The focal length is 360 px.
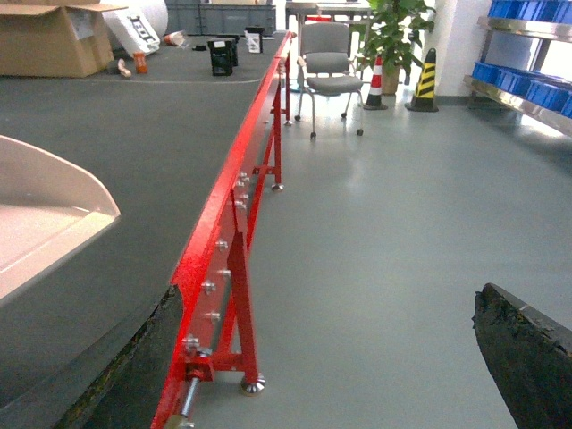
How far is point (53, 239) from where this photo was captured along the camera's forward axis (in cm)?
26.1

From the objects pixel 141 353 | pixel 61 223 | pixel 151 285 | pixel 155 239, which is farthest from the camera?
pixel 155 239

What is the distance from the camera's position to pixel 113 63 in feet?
5.094

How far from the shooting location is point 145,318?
81 mm

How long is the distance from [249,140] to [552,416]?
862 mm

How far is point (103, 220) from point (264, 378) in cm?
109.3

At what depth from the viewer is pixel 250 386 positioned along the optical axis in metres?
1.184

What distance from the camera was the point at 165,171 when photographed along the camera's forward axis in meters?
0.723

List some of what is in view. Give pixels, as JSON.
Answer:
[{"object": "cardboard box", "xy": [49, 40]}, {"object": "potted plant", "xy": [393, 37]}]

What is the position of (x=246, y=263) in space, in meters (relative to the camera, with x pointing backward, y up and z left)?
(-0.894, -0.107, 0.118)

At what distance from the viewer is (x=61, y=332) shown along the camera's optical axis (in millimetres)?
372

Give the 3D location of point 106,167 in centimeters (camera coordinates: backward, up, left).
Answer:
(-73.6, 10.9, 38.6)

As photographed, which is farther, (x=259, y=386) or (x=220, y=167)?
(x=259, y=386)

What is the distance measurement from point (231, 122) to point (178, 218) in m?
0.489

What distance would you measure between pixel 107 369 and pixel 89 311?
0.389m

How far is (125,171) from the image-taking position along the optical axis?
723 millimetres

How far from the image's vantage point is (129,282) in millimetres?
435

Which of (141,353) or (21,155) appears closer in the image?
(141,353)
